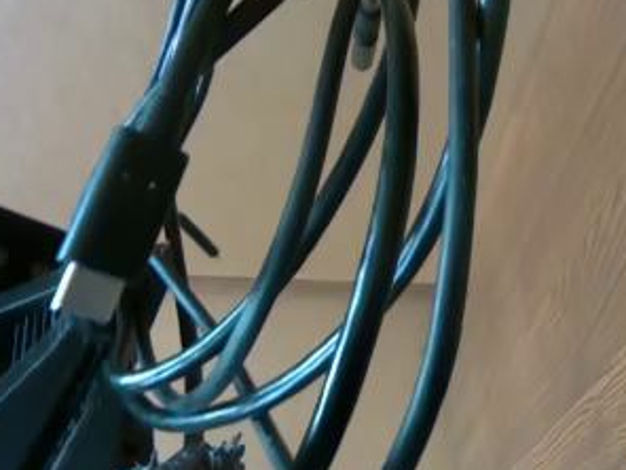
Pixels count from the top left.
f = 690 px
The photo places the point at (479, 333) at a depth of 38 inches.
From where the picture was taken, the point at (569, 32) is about 26 inches away.
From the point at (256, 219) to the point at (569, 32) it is 21 inches.
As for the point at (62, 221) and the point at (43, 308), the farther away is the point at (62, 221).
